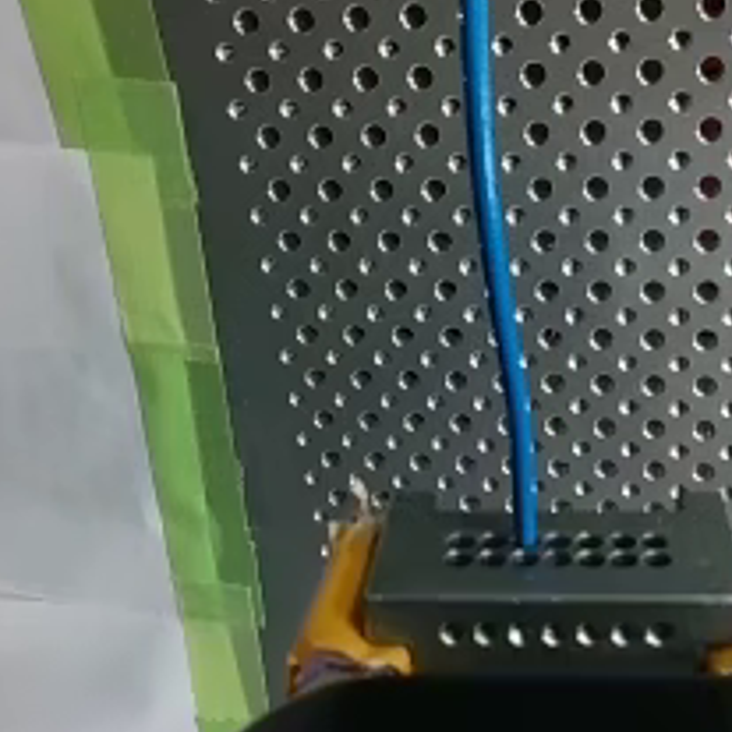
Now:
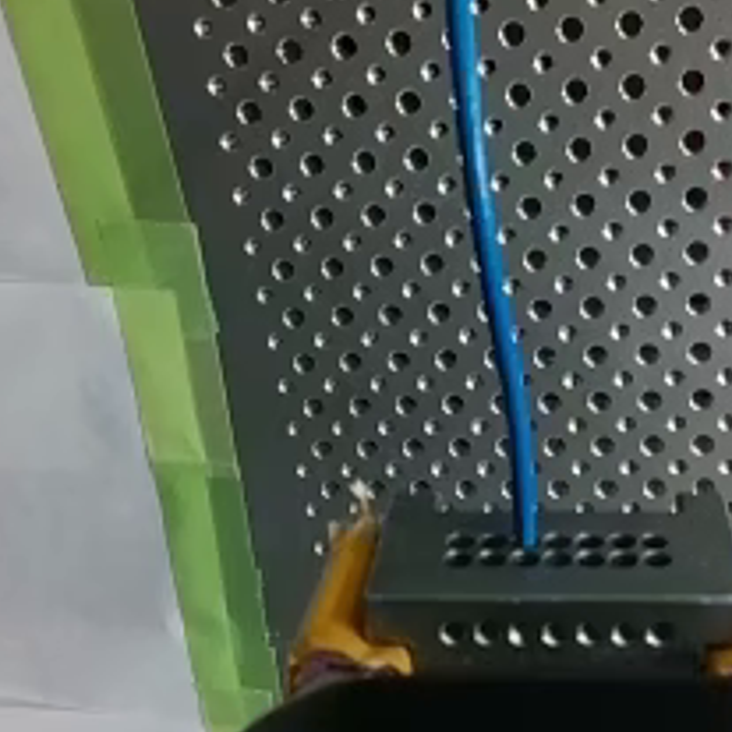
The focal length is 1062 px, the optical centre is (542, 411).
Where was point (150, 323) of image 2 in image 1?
[127, 192]
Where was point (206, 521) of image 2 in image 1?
[185, 407]
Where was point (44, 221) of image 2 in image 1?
[14, 75]
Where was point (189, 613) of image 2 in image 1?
[167, 504]
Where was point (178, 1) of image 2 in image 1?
out of view
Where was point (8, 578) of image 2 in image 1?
out of view
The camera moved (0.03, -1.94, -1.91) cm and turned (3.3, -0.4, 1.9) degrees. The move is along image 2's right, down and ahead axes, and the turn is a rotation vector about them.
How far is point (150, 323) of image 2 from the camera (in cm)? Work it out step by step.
In image 1: (127, 192)
Lens distortion: small
Without the rotation = (127, 192) rotated by (-3.3, 0.4, -1.9) degrees = (134, 269)
Disparity in y = 269 - 323 = -54 px
Pixels from centre = 269 - 411 = -142 px
Depth = (focal length * move down - pixels from centre * move ahead) / disparity = (1062 * (-1.94) - (-142) * (-1.91)) / (-54) = (-2060.28 - 271.22) / (-54) = -2331.5 / (-54) = 43.2 cm
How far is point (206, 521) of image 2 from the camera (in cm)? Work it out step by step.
In image 1: (185, 407)
Lens distortion: small
Without the rotation = (185, 407) rotated by (-3.3, 0.4, -1.9) degrees = (194, 480)
Disparity in y = 480 - 521 = -41 px
Pixels from centre = 480 - 411 = 69 px
Depth = (focal length * move down - pixels from centre * move ahead) / disparity = (1062 * (-1.94) - 69 * (-1.91)) / (-41) = (-2060.28 - (-131.79)) / (-41) = -1928.49 / (-41) = 47.0 cm
